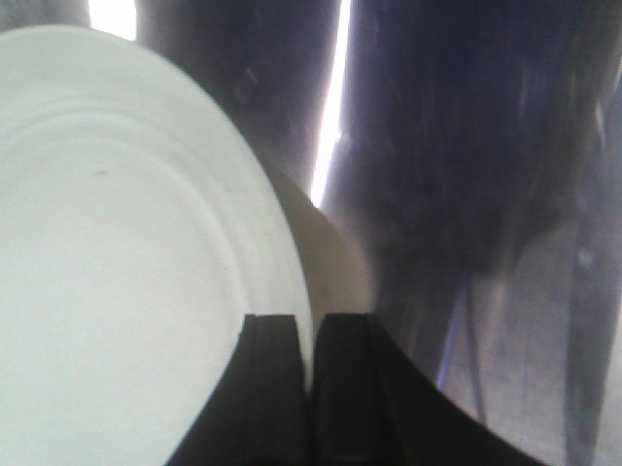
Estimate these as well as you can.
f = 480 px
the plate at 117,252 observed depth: 156 millimeters
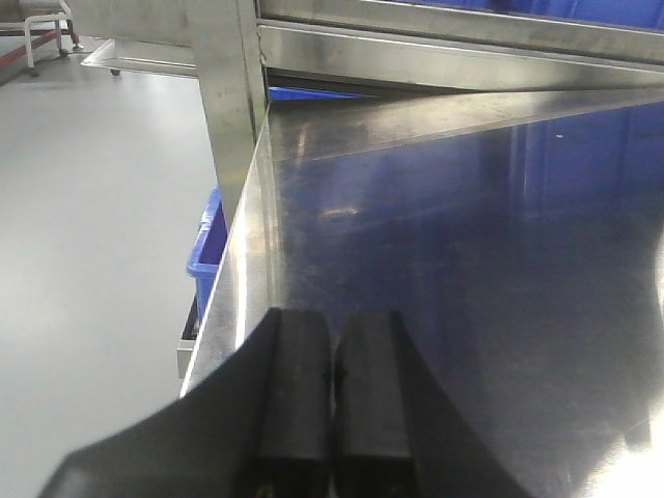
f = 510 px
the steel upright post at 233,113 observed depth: 561 millimeters
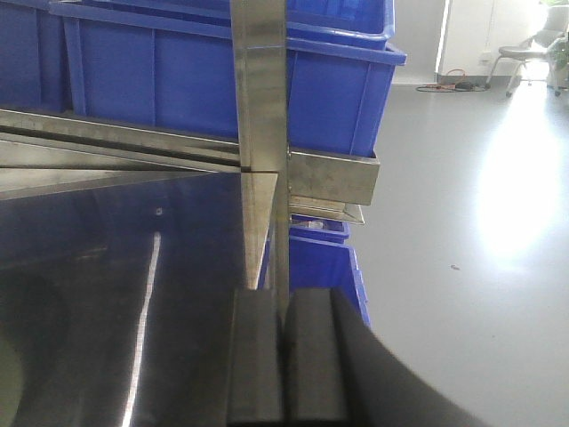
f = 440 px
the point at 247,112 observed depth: 546 millimeters
